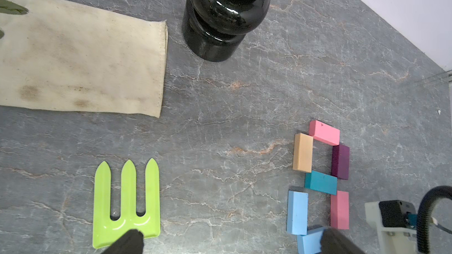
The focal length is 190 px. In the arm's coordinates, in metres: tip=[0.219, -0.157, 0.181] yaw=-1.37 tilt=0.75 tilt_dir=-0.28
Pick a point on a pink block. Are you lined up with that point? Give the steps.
Pink block: pixel (323, 132)
Spot straight below the gripper: (176, 197)
Gap right in the picture ≈ 0.253 m
Gap up in the picture ≈ 0.095 m
Picture right, in the arm's axes = (cos(yaw), sin(yaw)) = (cos(-1.37), sin(-1.37)) = (0.199, -0.980)
Picture up, in the arm's axes = (-sin(yaw), cos(yaw)) = (0.980, 0.199)
Move = gap right · picture right + gap up · picture up = 0.253 · (0.199, -0.980) + 0.095 · (0.980, 0.199) = (0.143, -0.229) m
Target = tip + move = (0.219, -0.157) + (0.143, -0.229) = (0.362, -0.386) m
Distance to move = √(0.143² + (-0.229)²) = 0.270 m
Lined up (within 0.02 m)? 0.270 ≥ 0.02, so no
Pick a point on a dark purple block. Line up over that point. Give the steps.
Dark purple block: pixel (341, 151)
Spot straight below the gripper: (176, 197)
Gap right in the picture ≈ 0.297 m
Gap up in the picture ≈ 0.065 m
Picture right, in the arm's axes = (cos(yaw), sin(yaw)) = (cos(-1.37), sin(-1.37)) = (0.199, -0.980)
Picture up, in the arm's axes = (-sin(yaw), cos(yaw)) = (0.980, 0.199)
Move = gap right · picture right + gap up · picture up = 0.297 · (0.199, -0.980) + 0.065 · (0.980, 0.199) = (0.123, -0.278) m
Target = tip + move = (0.219, -0.157) + (0.123, -0.278) = (0.342, -0.435) m
Distance to move = √(0.123² + (-0.278)²) = 0.304 m
Lined up before moving (within 0.02 m)? 0.304 ≥ 0.02, so no
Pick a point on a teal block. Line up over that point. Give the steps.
Teal block: pixel (321, 182)
Spot straight below the gripper: (176, 197)
Gap right in the picture ≈ 0.240 m
Gap up in the picture ≈ 0.012 m
Picture right, in the arm's axes = (cos(yaw), sin(yaw)) = (cos(-1.37), sin(-1.37)) = (0.199, -0.980)
Picture up, in the arm's axes = (-sin(yaw), cos(yaw)) = (0.980, 0.199)
Move = gap right · picture right + gap up · picture up = 0.240 · (0.199, -0.980) + 0.012 · (0.980, 0.199) = (0.060, -0.233) m
Target = tip + move = (0.219, -0.157) + (0.060, -0.233) = (0.279, -0.390) m
Distance to move = √(0.060² + (-0.233)²) = 0.241 m
Lined up before moving (within 0.02 m)? 0.241 ≥ 0.02, so no
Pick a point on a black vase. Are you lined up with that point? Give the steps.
Black vase: pixel (224, 11)
Spot straight below the gripper: (176, 197)
Gap right in the picture ≈ 0.028 m
Gap up in the picture ≈ 0.194 m
Picture right, in the arm's axes = (cos(yaw), sin(yaw)) = (cos(-1.37), sin(-1.37)) = (0.199, -0.980)
Picture up, in the arm's axes = (-sin(yaw), cos(yaw)) = (0.980, 0.199)
Move = gap right · picture right + gap up · picture up = 0.028 · (0.199, -0.980) + 0.194 · (0.980, 0.199) = (0.196, 0.011) m
Target = tip + move = (0.219, -0.157) + (0.196, 0.011) = (0.415, -0.146) m
Distance to move = √(0.196² + 0.011²) = 0.196 m
Lined up (within 0.02 m)? 0.196 ≥ 0.02, so no
